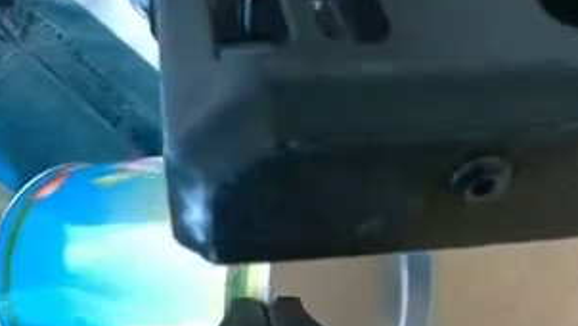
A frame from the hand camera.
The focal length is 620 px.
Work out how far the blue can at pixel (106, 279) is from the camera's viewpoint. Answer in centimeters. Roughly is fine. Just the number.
12
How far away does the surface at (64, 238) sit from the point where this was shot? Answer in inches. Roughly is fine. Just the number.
5
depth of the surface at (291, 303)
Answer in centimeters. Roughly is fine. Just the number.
10
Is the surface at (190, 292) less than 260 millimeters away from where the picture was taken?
Yes
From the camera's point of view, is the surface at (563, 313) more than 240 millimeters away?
No
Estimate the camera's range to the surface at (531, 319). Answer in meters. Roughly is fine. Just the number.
0.14
